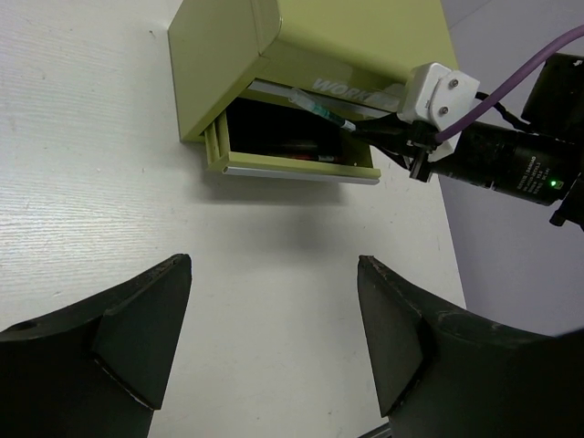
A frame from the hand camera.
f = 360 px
Operator: Determine whether the spot at pixel (216,317) or the cabinet at (301,46) is closer to the camera.
Robot: the cabinet at (301,46)
Operator: So how much further back is the spot at pixel (550,302) than the spot at pixel (210,165), then? (Unit: metres)
Robot: 0.236 meters
Operator: Which one is more distant from the lens: the spot at pixel (340,134) or the held pen at (319,108)?
Robot: the spot at pixel (340,134)
Operator: Which one is deeper in the image, the spot at pixel (50,318) or the drawer at (292,166)?
Robot: the drawer at (292,166)
Operator: what is distance of the spot at pixel (78,129) to the camera
(Unit: metres)
Robot: 0.358 meters
Operator: Check whether the distance from the camera to the spot at pixel (555,174) exceeds 0.17 meters.
Robot: yep
Operator: Please determine how far apart the spot at pixel (50,318) and the cabinet at (301,46) are. (Unit: metres)
Robot: 0.266 meters
Operator: So how far is the held pen at (319,108) from the drawer at (292,166)? (Unit: metres)
Robot: 0.070 meters
